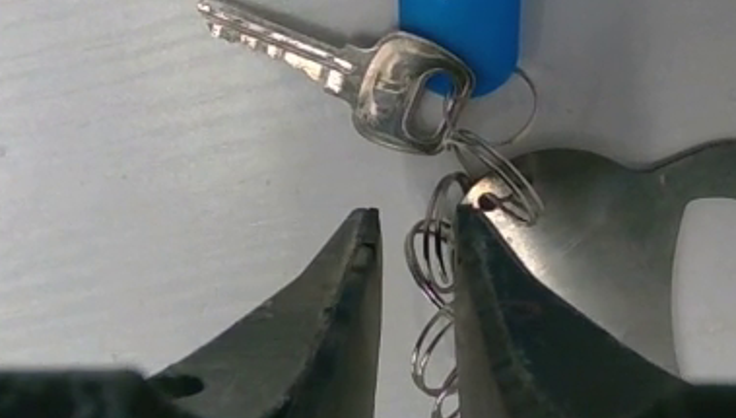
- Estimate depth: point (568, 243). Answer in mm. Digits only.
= 172
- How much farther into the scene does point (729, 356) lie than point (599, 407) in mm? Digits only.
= 113
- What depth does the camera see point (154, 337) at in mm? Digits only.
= 197
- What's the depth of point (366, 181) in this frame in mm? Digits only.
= 171
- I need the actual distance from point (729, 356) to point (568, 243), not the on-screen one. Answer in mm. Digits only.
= 46
